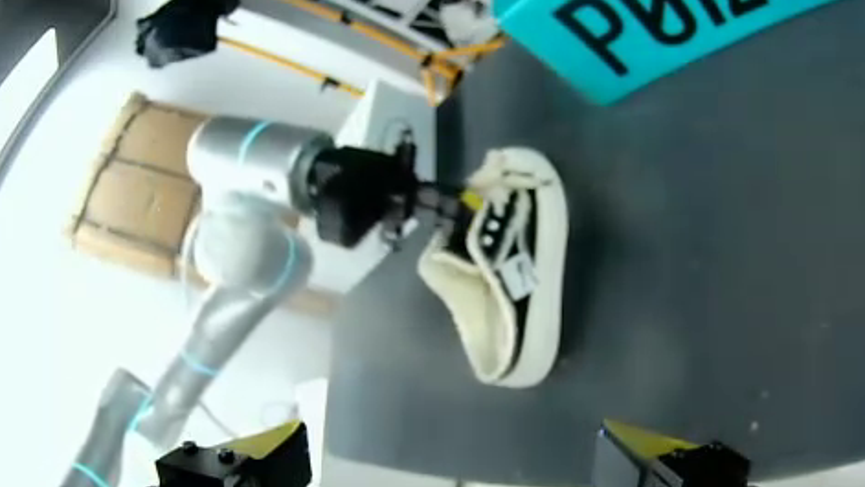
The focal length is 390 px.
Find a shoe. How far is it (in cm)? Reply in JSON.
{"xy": [496, 271], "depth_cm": 33.2}
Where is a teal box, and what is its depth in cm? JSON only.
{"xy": [606, 21], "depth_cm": 25.8}
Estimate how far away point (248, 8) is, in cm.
157.5
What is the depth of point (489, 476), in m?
0.373
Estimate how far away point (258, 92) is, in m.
1.784
